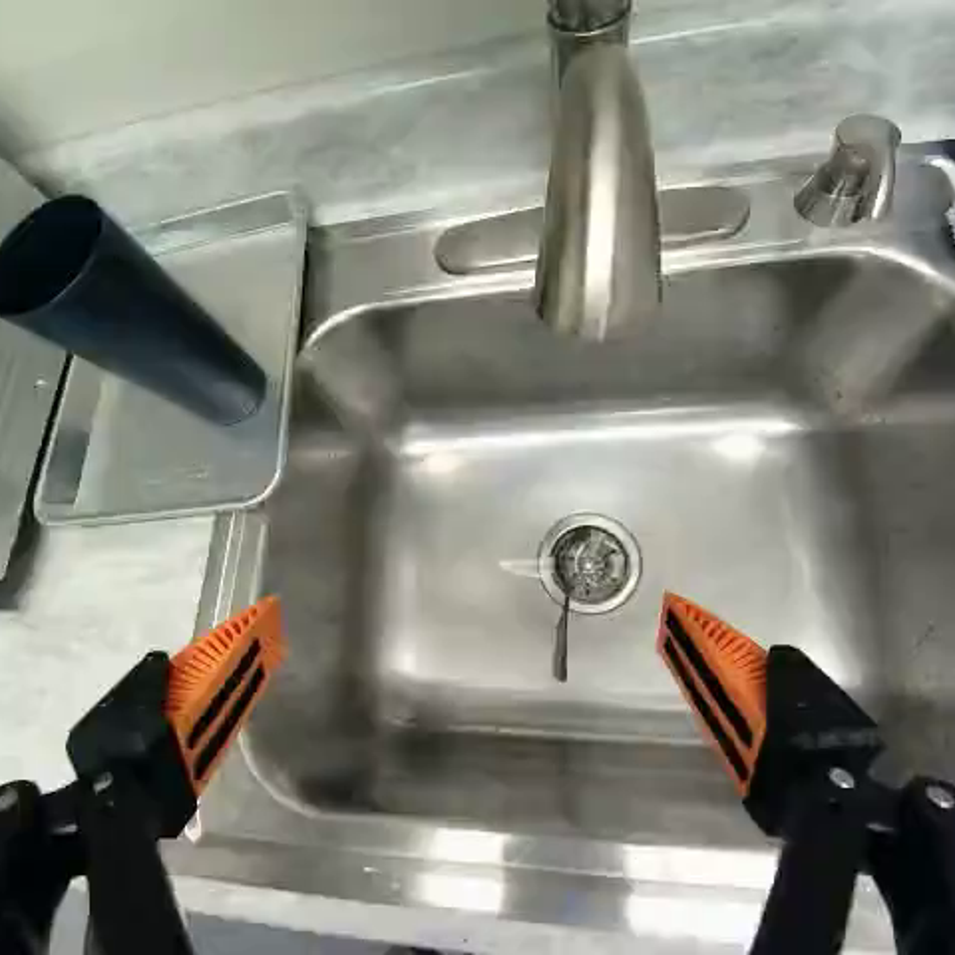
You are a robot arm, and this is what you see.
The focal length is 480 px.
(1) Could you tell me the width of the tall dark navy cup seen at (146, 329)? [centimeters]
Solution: 7.5 cm
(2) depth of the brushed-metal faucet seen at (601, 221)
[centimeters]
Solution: 17.5 cm
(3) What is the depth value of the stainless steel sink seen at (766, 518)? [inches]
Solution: 19.2 in
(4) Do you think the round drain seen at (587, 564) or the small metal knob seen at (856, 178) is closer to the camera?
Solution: the small metal knob
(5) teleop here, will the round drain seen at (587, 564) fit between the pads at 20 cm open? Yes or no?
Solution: yes
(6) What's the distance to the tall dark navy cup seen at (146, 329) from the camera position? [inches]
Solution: 12.0 in
